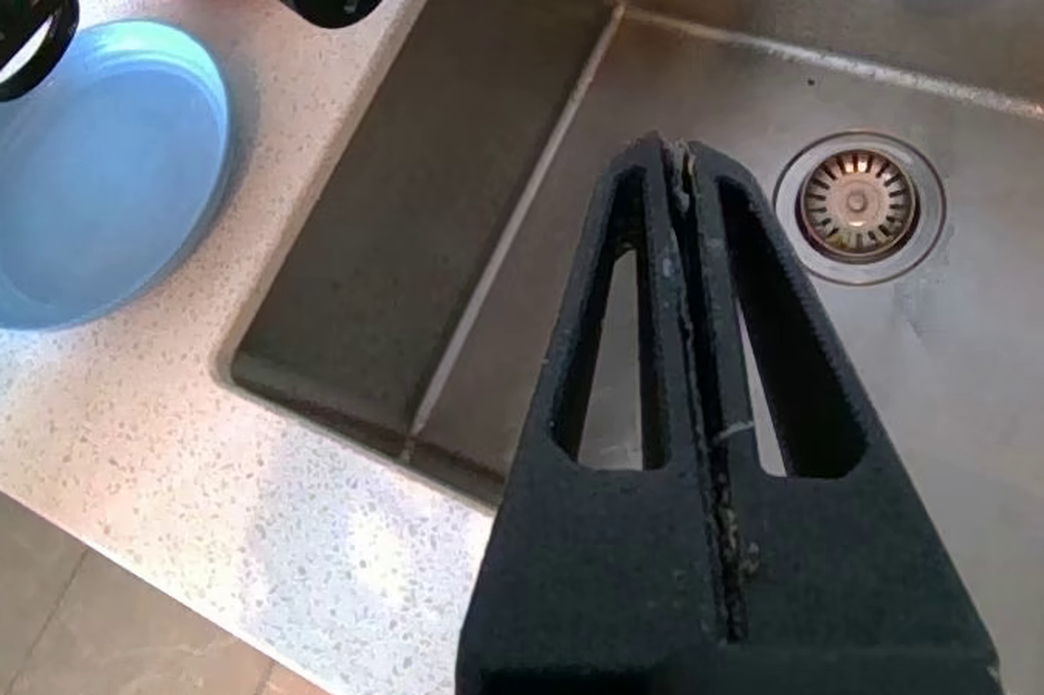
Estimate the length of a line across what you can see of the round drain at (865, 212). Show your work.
Actual span ≈ 10.8 cm
Opposite edges: (830, 138), (896, 276)
Span in the image = sqrt((896 - 830)^2 + (276 - 138)^2) = 153 px
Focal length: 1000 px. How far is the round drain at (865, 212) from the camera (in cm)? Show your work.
Depth = focal length * actual span / span in the image = 1000 * 10.8 / 153 = 70.6 cm
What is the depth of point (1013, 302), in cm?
62.5
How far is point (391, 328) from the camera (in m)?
0.650
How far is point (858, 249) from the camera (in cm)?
66.6
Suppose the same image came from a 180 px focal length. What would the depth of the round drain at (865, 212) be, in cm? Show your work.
Depth = focal length * actual span / span in the image = 180 * 10.8 / 153 = 12.7 cm
